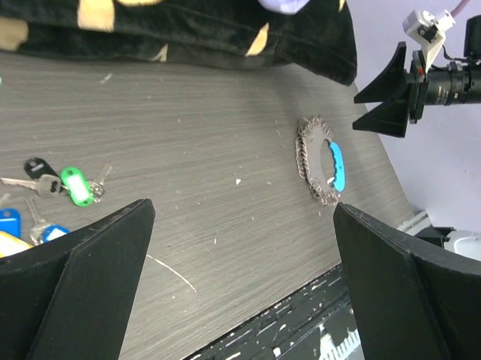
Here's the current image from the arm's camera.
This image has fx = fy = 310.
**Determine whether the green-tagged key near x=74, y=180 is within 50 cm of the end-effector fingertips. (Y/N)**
Y

